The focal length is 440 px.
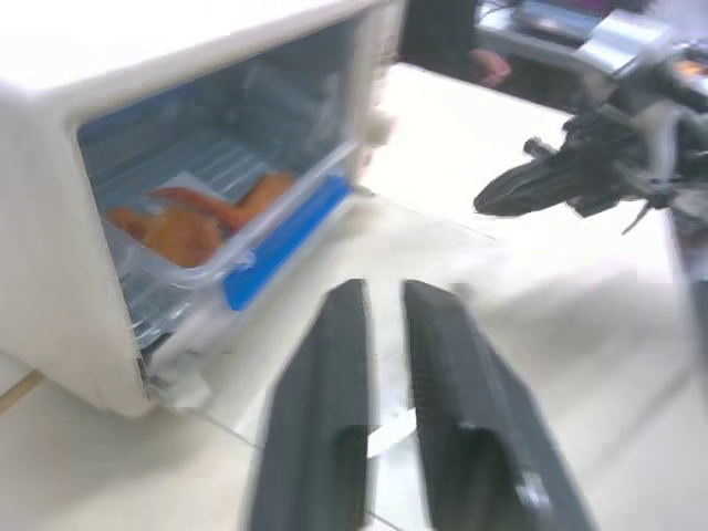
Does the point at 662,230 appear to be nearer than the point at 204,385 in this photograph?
No

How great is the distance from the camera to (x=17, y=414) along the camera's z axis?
236 mm

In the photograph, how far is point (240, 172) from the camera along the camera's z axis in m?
0.363

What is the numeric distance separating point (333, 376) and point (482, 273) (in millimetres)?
322

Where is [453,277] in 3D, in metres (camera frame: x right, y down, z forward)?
(0.082, 0.008, 0.360)

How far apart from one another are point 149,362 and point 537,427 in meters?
0.209

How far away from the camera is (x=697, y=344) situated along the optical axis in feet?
1.123

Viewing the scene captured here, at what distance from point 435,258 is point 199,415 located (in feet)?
0.733

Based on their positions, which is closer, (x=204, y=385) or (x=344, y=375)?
(x=344, y=375)

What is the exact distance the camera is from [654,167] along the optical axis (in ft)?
0.892

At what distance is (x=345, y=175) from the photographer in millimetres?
401

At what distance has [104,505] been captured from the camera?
8.22 inches

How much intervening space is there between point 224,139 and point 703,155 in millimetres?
358

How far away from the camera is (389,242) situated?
1.247 feet

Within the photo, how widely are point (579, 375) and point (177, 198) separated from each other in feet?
1.030

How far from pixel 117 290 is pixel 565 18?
1.035 m

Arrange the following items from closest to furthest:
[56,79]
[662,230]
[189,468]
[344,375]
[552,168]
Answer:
[344,375]
[56,79]
[189,468]
[552,168]
[662,230]

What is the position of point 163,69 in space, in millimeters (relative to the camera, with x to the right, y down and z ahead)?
(-64, -67, 145)

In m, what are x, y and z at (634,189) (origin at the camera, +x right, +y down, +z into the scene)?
(0.184, -0.051, 0.283)

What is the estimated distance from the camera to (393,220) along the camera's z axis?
0.404 m

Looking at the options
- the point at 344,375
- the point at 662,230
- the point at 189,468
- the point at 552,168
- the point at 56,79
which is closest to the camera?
the point at 344,375

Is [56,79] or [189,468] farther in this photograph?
[189,468]

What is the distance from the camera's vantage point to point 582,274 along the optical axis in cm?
38.0
